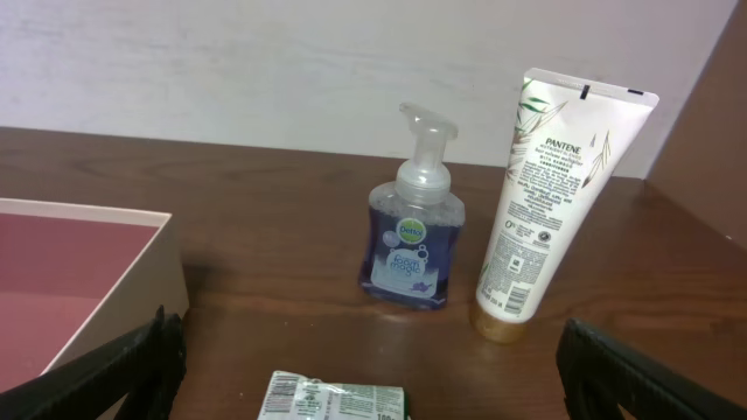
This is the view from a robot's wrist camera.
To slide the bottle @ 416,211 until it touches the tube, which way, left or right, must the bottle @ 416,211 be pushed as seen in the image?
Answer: right
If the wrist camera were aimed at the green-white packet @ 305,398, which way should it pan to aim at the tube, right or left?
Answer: right
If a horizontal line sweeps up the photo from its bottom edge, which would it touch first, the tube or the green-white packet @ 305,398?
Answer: the green-white packet
